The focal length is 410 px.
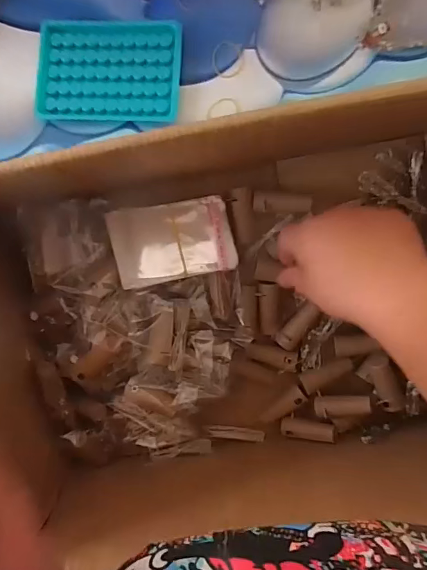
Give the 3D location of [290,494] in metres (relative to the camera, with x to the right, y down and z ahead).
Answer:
(0.062, 0.170, 0.323)

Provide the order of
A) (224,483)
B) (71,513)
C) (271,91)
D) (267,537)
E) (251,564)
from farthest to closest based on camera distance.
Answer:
(271,91) → (224,483) → (71,513) → (267,537) → (251,564)

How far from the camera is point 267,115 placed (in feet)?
0.777

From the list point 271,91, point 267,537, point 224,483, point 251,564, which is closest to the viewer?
point 251,564

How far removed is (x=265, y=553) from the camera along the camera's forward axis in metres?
0.223

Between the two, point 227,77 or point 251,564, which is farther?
point 227,77

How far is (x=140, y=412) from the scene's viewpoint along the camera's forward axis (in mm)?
360

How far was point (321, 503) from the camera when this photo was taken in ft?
1.015

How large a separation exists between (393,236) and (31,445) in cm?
33.7

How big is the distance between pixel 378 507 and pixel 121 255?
27.3cm

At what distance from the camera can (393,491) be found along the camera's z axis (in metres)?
0.301

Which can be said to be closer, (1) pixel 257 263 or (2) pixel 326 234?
(2) pixel 326 234

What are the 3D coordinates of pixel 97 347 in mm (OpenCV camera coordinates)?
(-94, 51, 323)

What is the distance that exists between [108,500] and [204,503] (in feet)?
0.265

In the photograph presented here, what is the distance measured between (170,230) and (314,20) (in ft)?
0.770

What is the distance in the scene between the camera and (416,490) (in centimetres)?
29.6

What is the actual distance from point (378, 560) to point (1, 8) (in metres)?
0.548

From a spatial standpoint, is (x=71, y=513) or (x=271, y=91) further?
(x=271, y=91)

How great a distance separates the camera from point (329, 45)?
0.389 metres

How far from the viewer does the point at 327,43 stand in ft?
1.276

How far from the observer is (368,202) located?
1.192ft

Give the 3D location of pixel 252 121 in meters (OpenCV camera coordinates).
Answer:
(0.022, -0.093, 0.239)

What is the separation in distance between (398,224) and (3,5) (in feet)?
1.387
